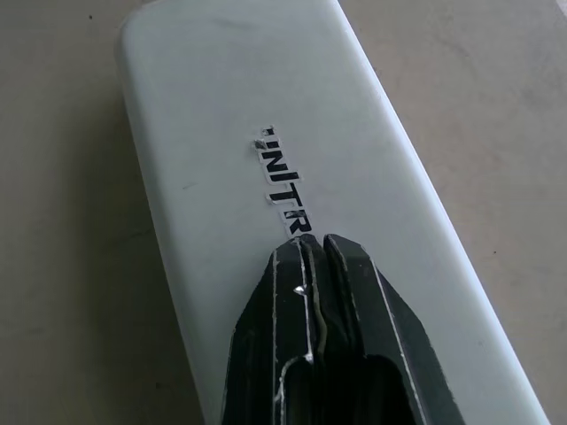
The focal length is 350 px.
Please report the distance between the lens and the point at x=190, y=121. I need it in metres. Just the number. 0.105
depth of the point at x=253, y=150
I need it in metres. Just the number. 0.102
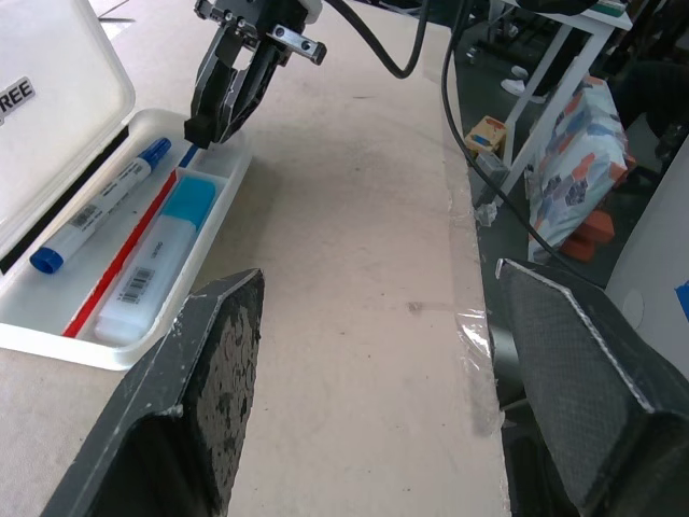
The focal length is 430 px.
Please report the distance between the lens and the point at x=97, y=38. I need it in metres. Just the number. 0.274
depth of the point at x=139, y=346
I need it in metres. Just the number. 0.197
